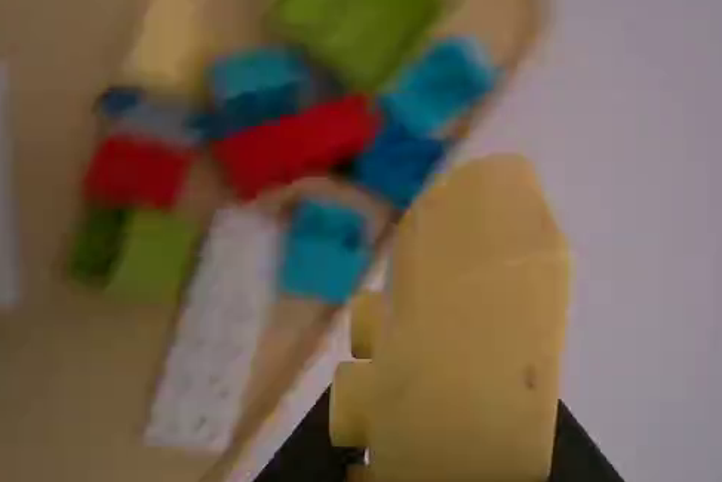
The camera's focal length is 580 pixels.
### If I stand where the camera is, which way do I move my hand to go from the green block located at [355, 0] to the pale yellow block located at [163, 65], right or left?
Left

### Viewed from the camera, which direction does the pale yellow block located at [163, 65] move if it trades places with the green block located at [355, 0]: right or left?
Right

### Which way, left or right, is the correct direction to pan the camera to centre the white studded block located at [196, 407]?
Left

